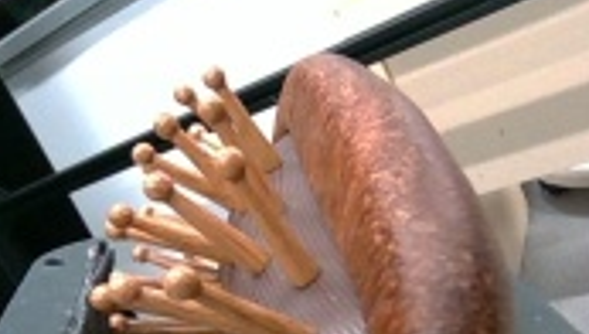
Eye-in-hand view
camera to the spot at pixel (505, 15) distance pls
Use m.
1.229 m
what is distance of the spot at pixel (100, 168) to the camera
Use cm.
120.3 cm
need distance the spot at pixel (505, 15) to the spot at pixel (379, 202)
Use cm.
121.1 cm
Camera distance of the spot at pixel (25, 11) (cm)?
146.8 cm
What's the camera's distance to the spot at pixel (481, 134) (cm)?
132.9 cm
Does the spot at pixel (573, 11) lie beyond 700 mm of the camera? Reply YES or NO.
YES
